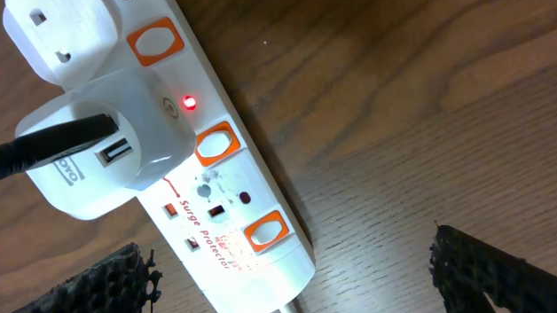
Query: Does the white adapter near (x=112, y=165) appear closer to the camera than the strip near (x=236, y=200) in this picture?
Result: yes
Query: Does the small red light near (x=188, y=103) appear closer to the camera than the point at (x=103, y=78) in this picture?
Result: no
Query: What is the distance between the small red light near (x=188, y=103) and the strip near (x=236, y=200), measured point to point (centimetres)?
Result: 5.5 centimetres
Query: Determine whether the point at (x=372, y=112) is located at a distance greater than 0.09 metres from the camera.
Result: yes
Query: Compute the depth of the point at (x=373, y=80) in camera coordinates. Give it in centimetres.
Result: 15.4 centimetres
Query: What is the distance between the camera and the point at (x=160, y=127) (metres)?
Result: 0.111 metres
